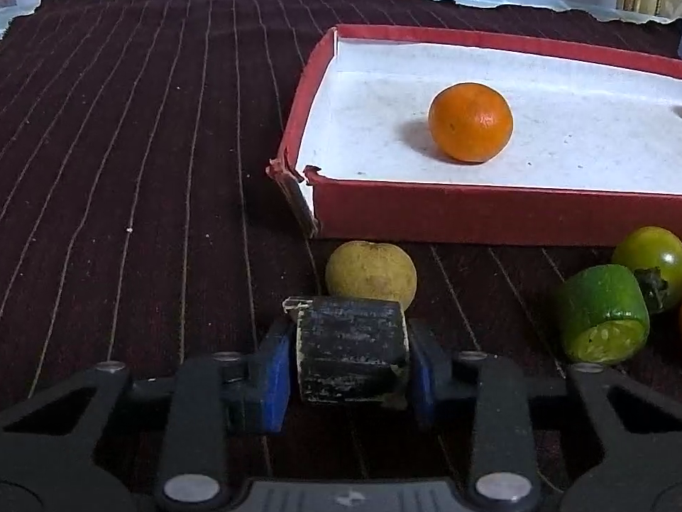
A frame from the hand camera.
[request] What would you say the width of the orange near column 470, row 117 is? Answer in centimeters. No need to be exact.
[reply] approx. 4 cm
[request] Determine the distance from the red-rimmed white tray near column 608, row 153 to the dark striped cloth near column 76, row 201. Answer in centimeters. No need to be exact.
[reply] approx. 29 cm
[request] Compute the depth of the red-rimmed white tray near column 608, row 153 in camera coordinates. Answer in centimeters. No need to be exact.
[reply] approx. 29 cm
